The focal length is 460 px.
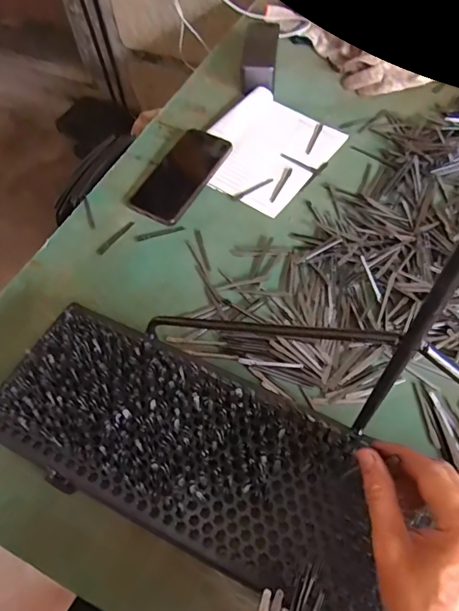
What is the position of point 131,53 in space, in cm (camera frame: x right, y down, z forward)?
(-27.3, -70.2, 128.6)

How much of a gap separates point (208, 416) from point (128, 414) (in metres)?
0.068

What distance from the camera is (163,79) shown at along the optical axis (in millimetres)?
1367

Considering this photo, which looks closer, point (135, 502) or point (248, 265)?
point (135, 502)

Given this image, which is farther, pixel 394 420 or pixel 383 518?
pixel 394 420

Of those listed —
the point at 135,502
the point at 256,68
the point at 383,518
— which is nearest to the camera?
the point at 383,518

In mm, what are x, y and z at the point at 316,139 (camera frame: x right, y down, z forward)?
(130, -249, 690)

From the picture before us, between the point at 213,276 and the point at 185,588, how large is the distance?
32.7 cm

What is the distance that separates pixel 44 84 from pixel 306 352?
4.992 ft

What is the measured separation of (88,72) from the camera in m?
1.447

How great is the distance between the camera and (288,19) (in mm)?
830

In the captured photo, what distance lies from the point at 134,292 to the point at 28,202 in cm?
120.7

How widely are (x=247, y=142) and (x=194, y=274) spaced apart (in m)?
0.240

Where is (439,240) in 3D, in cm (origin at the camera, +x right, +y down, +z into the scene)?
(25.5, -7.9, 56.1)

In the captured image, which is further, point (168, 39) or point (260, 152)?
point (168, 39)

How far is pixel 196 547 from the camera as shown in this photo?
348 millimetres

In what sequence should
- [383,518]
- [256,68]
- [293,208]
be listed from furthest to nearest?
1. [256,68]
2. [293,208]
3. [383,518]

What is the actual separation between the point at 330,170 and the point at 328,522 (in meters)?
0.475

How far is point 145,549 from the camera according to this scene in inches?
15.56

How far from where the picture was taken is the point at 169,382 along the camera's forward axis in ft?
1.321

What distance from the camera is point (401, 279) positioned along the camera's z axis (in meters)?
0.542

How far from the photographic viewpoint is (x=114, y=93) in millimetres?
1177

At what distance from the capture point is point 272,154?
2.185ft
